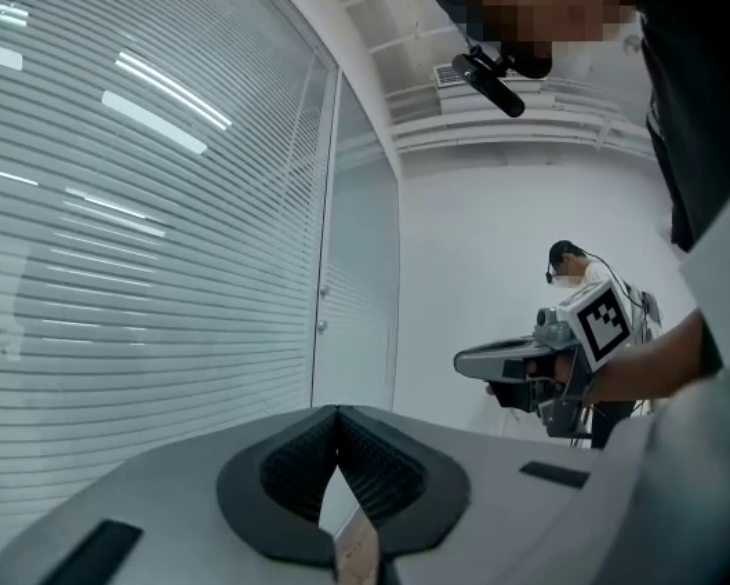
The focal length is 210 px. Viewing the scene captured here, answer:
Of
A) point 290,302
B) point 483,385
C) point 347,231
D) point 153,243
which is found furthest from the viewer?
point 483,385

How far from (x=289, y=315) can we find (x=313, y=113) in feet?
2.390

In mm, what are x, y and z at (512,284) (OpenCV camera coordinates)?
(1238, -73, 1599)

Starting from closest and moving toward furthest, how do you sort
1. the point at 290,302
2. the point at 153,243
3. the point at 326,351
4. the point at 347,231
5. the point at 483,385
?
the point at 153,243, the point at 290,302, the point at 326,351, the point at 347,231, the point at 483,385

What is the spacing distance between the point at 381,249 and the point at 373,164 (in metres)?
0.533

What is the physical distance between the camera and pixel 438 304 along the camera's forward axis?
5.740 feet

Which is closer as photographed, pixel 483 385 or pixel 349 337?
pixel 349 337

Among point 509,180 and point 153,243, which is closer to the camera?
point 153,243

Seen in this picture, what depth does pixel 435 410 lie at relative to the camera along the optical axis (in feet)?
5.199

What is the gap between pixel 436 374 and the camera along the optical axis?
5.372ft

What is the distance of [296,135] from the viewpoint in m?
0.534

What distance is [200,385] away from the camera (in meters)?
0.280

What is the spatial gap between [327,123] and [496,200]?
68.75 inches

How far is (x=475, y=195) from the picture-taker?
183.8 cm

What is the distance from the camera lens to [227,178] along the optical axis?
33.8cm

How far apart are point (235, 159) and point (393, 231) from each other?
1.374 metres

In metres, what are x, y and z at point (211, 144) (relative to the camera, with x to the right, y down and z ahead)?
(-0.289, -0.301, 0.296)

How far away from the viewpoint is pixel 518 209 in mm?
1689

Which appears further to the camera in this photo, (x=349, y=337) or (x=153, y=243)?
(x=349, y=337)

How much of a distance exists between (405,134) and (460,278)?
1425 millimetres

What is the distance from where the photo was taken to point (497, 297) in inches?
63.84

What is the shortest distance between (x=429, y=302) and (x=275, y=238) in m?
1.527

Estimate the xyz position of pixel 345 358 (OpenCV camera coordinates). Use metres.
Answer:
(-0.072, 0.257, 0.787)
